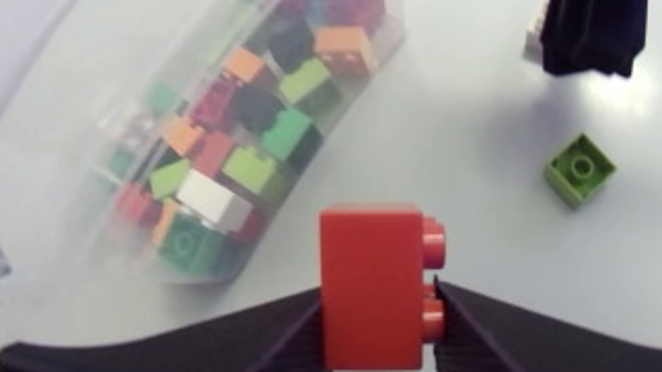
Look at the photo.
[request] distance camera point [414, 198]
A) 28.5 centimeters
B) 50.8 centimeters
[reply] A
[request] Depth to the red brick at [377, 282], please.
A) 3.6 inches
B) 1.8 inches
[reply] A
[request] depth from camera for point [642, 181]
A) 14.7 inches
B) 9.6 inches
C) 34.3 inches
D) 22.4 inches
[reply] B
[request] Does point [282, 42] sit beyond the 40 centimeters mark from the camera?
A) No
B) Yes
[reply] A
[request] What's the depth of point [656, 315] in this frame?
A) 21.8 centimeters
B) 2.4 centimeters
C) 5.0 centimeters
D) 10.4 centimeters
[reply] A
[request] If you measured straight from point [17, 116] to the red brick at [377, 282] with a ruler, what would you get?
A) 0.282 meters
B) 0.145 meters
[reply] A
